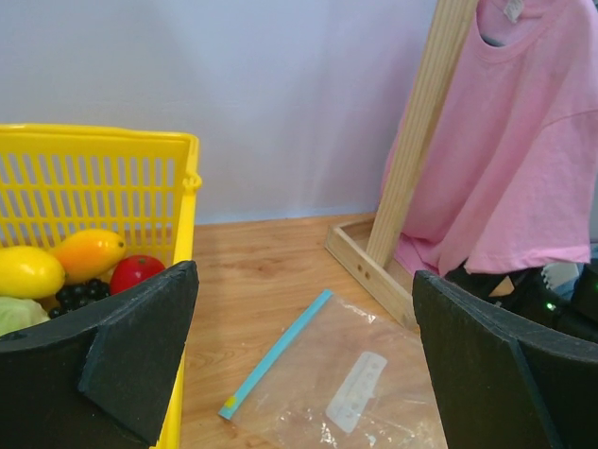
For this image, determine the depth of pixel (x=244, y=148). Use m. I'd estimate 0.71 meters.
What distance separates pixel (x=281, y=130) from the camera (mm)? Roughly 718 millimeters from the viewpoint.
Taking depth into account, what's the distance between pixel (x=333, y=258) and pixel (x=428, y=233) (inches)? Approximately 7 inches.
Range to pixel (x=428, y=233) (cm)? Roughly 66 centimeters from the viewpoint.
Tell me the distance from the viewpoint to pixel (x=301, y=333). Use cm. Pixel (x=301, y=333) sits about 55 centimeters away.
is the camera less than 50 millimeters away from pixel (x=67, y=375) No.
